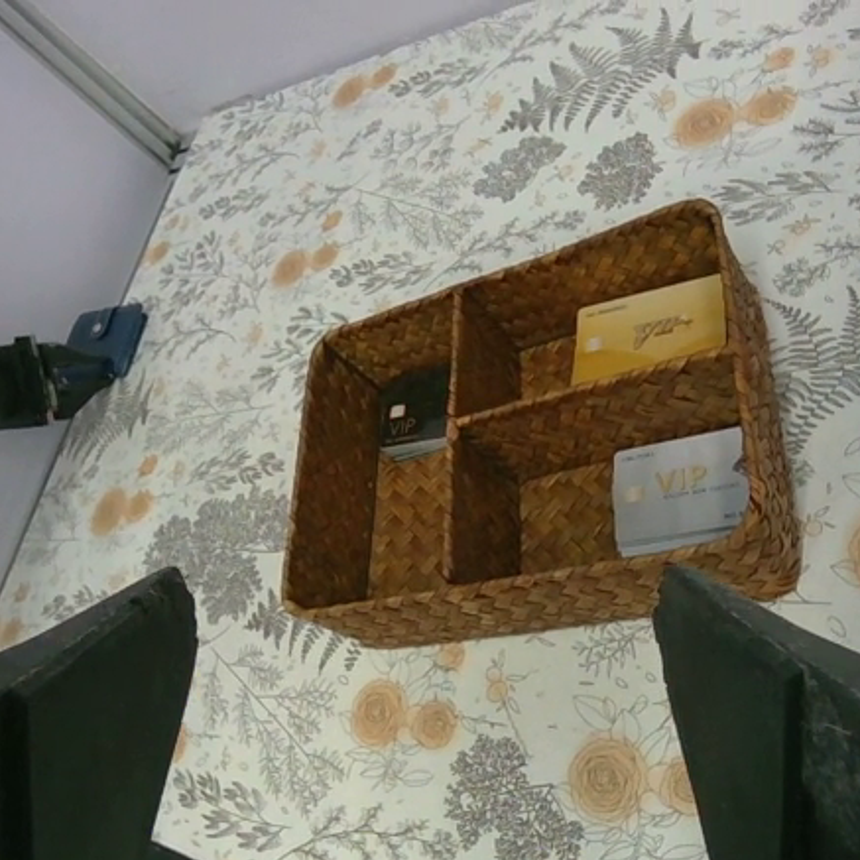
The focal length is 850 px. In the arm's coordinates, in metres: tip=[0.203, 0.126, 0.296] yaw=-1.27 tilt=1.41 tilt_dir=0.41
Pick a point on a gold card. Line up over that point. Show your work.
Gold card: pixel (656, 325)
Spot straight below the gripper: (802, 796)
Gap right in the picture ~ -0.022 m
Gap up in the picture ~ 0.247 m
Picture right, in the arm's axes = (cos(yaw), sin(yaw)) = (cos(-1.27), sin(-1.27)) = (0.296, -0.955)
Picture up, in the arm's axes = (-sin(yaw), cos(yaw)) = (0.955, 0.296)
Move = gap right * picture right + gap up * picture up = -0.022 * (0.296, -0.955) + 0.247 * (0.955, 0.296) = (0.229, 0.094) m
New position = tip + move = (0.203, 0.126) + (0.229, 0.094) = (0.432, 0.220) m
Distance to move = sqrt(0.229**2 + 0.094**2) = 0.248 m
Lined up before moving (within 0.02 m)? 0.248 >= 0.02, so no
